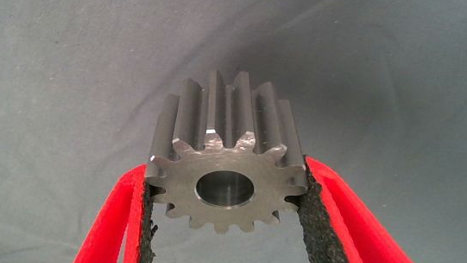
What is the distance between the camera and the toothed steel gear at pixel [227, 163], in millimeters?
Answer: 81 millimeters
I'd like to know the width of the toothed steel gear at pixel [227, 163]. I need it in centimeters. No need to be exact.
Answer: 4 centimeters
